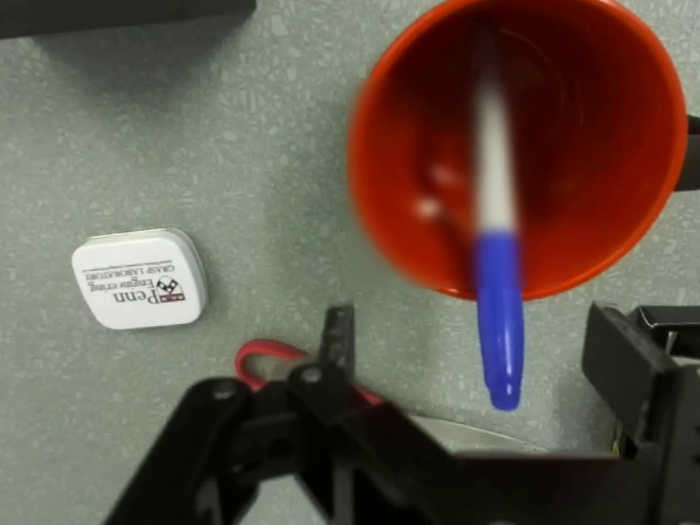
(1) Compute the depth of pixel (52, 170) in camera coordinates. Measure in m. Answer in JSON.
Solution: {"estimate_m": 0.258}
(2) Along the viewing direction, how far away is pixel (652, 92) in m? Answer in JSON.
Solution: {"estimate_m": 0.139}
(3) How much distance separates the camera from pixel (153, 308) in m? Answer in JSON.
Solution: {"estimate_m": 0.270}
(4) Find the depth of pixel (240, 369). Measure in m. Answer in JSON.
Solution: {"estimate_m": 0.294}
(5) What depth would a depth sensor at the camera report for pixel (285, 391) in m? Answer in JSON.
Solution: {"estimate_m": 0.121}
